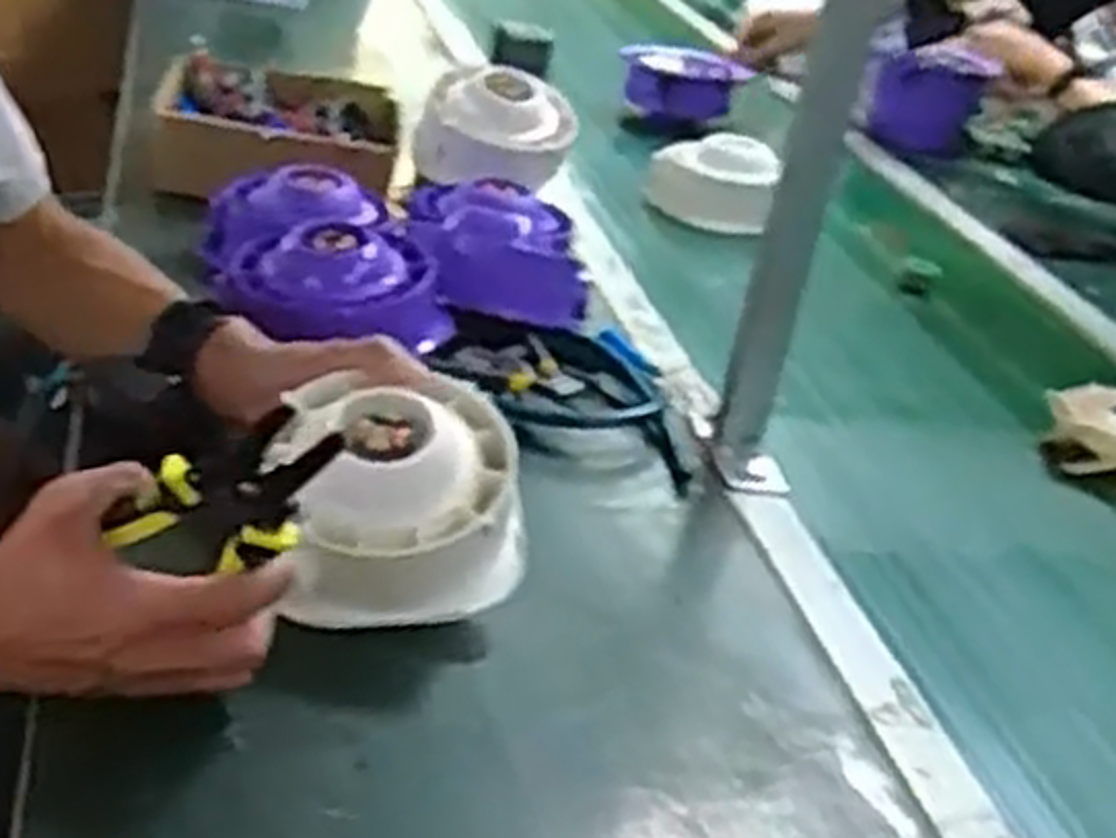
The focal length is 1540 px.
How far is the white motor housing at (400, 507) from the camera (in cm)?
78.6
